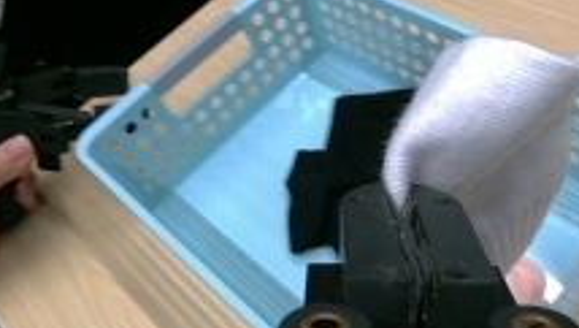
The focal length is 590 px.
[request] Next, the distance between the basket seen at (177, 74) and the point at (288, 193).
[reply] 11.0 centimeters
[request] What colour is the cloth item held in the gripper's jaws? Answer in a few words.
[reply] White or light grey
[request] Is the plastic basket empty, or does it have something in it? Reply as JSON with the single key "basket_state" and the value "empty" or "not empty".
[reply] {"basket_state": "not empty"}
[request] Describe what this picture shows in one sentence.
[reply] A black gripper holds a pale knitted cloth item, possibly a sock, over a light blue plastic basket with black fabric inside, on a wooden surface, with part of a hand and another black device at the left.
